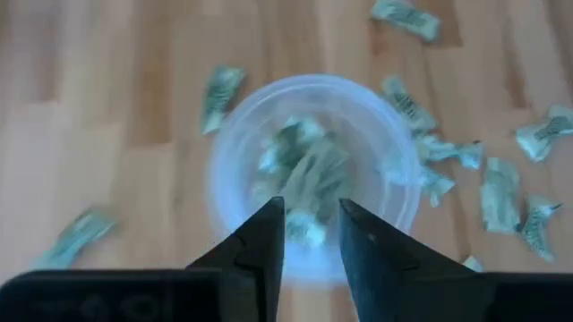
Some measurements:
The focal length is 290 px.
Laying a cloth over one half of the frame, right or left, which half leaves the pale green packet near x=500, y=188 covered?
Right
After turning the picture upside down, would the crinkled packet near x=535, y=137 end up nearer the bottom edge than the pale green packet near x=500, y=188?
Yes
